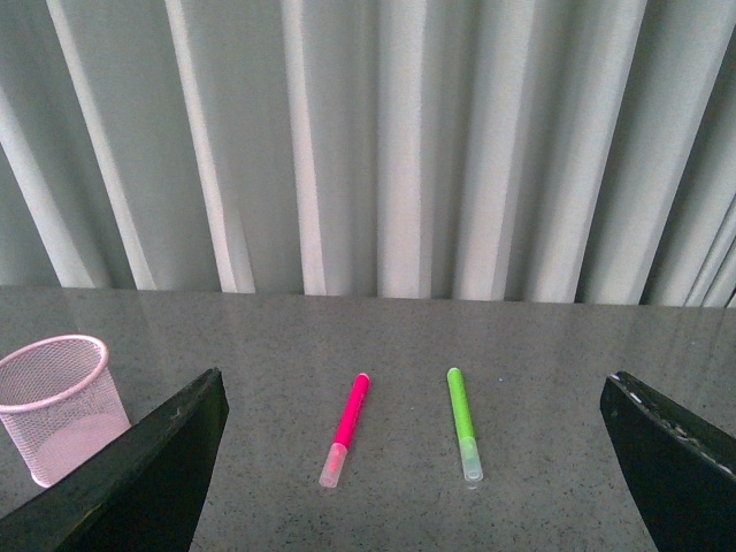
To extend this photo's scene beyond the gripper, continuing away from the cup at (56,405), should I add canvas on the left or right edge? Right.
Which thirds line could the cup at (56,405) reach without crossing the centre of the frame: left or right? Left.
